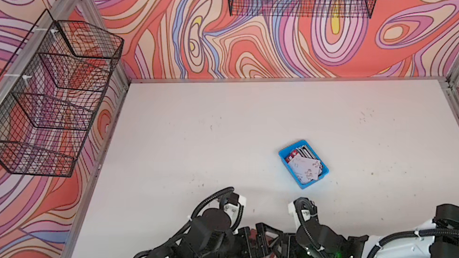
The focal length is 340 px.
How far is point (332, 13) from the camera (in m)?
1.10
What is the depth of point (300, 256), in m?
0.75
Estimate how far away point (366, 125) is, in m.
1.12
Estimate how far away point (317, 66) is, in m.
1.25
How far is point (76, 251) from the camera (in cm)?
85.8
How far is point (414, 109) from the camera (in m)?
1.17
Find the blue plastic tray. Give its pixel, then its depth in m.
(283, 154), 1.008 m
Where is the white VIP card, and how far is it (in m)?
(308, 169), 0.955 m
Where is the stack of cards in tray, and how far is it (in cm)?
(302, 154), 99.3 cm
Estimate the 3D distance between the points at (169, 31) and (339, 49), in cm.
57.9
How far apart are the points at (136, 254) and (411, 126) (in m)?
0.89
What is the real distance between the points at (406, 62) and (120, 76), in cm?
103.2
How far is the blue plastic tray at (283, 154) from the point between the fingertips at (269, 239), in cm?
28.2
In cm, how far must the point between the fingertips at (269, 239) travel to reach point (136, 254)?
30.2
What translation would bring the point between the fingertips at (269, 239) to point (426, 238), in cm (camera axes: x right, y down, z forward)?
24.0, -10.2, -27.3
